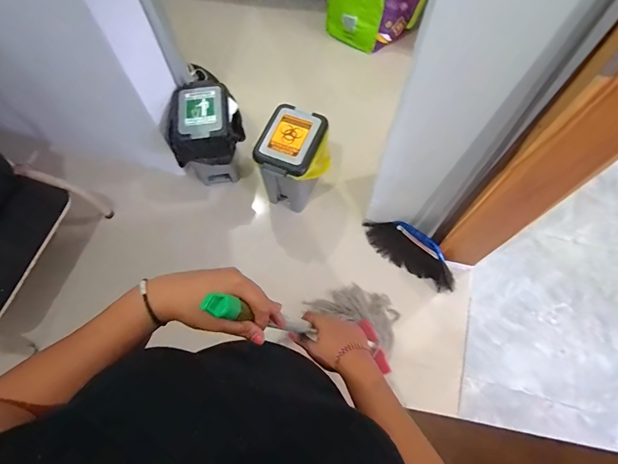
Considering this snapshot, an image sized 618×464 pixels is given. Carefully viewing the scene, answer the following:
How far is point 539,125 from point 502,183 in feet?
0.617

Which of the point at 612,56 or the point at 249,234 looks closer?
the point at 612,56

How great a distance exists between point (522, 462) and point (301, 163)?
890mm

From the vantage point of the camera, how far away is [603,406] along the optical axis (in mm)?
1176

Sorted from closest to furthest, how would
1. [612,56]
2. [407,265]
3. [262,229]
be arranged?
[612,56] → [407,265] → [262,229]

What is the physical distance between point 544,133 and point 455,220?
0.408m

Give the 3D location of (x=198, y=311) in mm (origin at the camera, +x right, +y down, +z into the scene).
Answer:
(-114, 82, 369)

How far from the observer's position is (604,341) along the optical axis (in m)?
1.319

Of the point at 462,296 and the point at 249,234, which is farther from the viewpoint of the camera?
the point at 249,234

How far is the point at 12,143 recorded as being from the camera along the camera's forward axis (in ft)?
4.583

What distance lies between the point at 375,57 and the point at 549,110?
1.244 meters

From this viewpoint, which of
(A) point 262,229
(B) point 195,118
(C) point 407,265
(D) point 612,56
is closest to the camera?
(D) point 612,56

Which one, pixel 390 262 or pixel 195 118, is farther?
pixel 390 262

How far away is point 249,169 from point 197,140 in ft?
1.101

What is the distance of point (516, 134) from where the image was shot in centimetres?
83.2

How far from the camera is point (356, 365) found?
1.653ft

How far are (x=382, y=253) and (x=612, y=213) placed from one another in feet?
3.010

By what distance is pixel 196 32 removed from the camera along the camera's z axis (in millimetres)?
1502

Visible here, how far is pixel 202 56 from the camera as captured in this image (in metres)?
1.506

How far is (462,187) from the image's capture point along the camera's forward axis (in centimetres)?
98.6

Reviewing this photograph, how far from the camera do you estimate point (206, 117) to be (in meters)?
1.201

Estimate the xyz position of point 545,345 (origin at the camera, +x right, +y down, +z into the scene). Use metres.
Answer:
(0.773, 0.372, 1.250)

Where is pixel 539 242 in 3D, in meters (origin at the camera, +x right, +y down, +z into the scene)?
(0.834, 0.038, 1.382)
